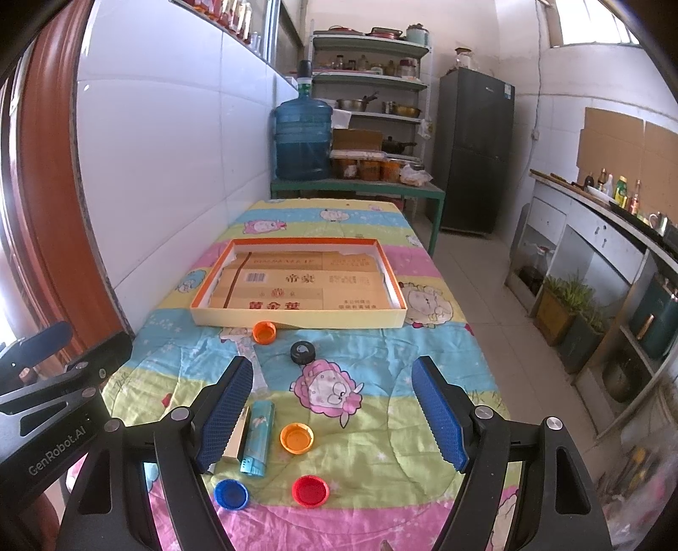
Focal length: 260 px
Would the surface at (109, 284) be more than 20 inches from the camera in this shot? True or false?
false

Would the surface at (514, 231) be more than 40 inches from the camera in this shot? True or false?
true

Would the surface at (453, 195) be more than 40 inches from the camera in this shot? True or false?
true

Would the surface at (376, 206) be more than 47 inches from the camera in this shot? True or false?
false

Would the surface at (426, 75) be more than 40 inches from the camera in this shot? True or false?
true

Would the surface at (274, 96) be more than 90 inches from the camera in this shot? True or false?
false

